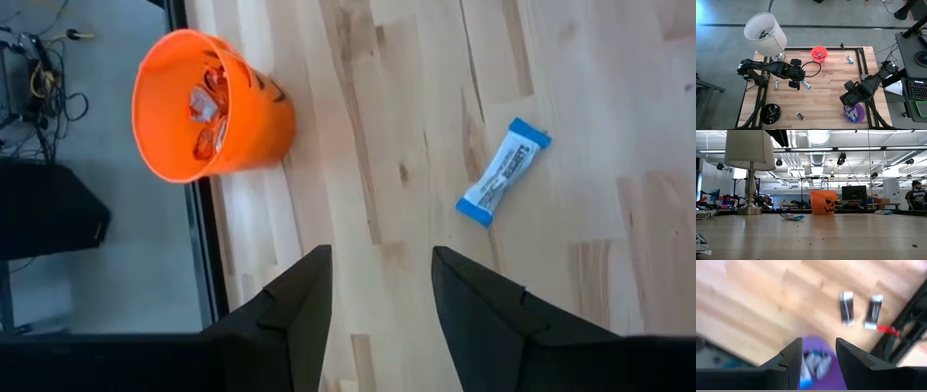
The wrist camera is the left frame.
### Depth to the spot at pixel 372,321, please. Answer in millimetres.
The spot at pixel 372,321 sits about 380mm away.

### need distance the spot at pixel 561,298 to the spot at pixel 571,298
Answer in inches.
It comes to 0.3in.

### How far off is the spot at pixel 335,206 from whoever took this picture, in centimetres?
It's 39.6cm away.

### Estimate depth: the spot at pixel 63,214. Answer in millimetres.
1839mm or so.

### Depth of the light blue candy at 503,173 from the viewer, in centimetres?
That's 30.2cm.

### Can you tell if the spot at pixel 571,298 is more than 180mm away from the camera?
yep

